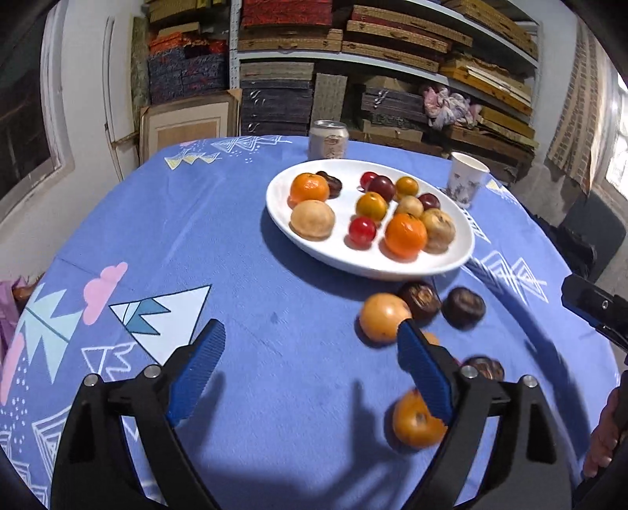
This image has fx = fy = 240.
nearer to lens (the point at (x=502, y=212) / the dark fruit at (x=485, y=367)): The dark fruit at (x=485, y=367).
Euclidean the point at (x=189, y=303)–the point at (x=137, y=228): 165 millimetres.
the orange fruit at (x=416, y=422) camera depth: 108 millimetres.
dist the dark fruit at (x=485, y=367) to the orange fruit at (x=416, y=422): 79 millimetres.
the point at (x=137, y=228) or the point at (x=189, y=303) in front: The point at (x=189, y=303).
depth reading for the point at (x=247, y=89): 1051 millimetres.
